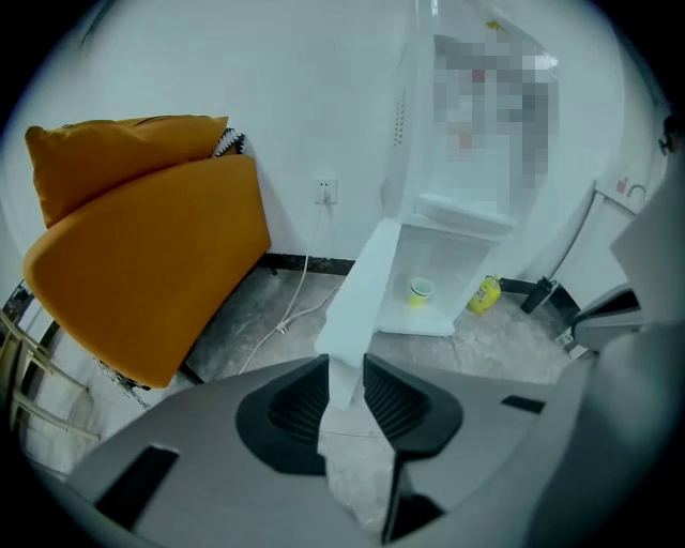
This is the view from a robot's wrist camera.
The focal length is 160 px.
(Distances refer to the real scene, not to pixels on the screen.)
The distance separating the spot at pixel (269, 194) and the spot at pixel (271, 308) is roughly 44.8 centimeters.
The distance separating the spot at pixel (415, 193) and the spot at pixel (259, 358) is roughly 59.3 centimeters.
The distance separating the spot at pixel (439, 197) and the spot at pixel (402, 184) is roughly 7.3 centimeters.
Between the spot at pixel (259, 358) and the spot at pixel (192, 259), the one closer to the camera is the spot at pixel (192, 259).
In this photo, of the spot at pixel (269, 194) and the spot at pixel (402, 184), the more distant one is the spot at pixel (269, 194).
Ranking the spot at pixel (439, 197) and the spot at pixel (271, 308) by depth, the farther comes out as the spot at pixel (271, 308).
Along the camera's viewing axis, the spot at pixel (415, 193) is 25.0 centimeters out.
